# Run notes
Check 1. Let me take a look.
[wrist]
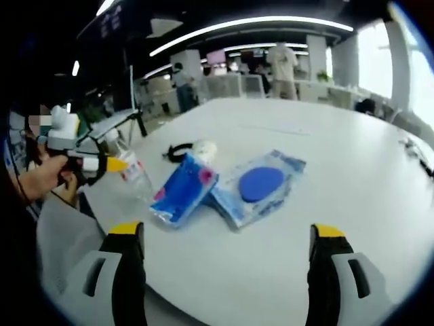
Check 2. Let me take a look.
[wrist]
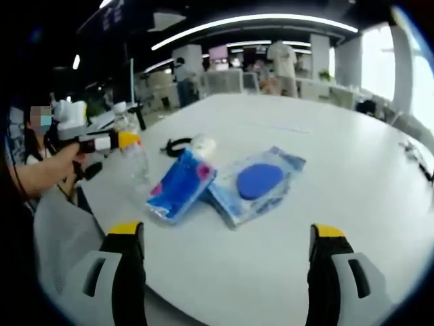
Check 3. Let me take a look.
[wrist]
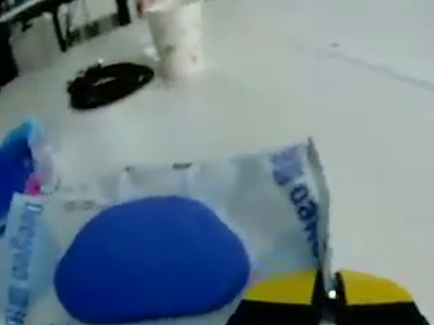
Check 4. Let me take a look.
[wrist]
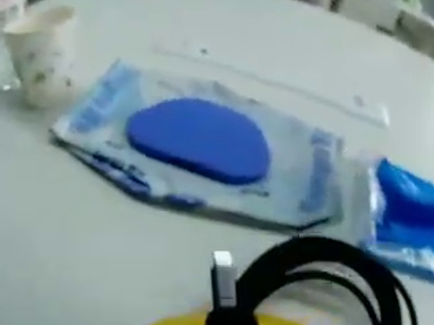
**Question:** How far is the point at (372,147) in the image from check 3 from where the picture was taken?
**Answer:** Somewhere near 188 mm.

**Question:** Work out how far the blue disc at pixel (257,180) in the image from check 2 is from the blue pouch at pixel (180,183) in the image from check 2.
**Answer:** 152 mm or so.

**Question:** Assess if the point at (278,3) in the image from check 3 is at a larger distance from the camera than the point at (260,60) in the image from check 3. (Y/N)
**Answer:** Y

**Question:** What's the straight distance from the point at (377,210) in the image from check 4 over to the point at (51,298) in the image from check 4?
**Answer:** I'd say 200 mm.

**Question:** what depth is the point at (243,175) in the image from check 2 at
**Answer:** I'd estimate 300 mm.

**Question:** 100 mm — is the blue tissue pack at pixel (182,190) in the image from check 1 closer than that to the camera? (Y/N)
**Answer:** N

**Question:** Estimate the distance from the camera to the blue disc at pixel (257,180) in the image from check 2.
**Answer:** Estimated at 282 mm.

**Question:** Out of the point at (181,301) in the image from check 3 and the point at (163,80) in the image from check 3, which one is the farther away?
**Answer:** It would be the point at (163,80) in the image from check 3.

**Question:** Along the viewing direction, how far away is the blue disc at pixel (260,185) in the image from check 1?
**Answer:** Looks like 282 mm.

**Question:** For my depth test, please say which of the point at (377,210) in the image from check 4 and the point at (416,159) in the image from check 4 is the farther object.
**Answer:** I think the point at (416,159) in the image from check 4.

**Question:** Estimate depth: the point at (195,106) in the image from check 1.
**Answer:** I'd estimate 3619 mm.

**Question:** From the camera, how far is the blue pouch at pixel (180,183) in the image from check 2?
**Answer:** Estimated at 265 mm.

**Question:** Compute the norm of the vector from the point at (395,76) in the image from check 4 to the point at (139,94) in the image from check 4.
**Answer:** Estimated: 432 mm.

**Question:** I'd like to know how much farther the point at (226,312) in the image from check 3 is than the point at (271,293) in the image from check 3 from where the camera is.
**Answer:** It's 28 mm deeper.

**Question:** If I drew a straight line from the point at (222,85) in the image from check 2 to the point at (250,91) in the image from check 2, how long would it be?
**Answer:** Straight line: 609 mm.

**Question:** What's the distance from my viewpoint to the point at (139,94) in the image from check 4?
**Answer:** Roughly 240 mm.

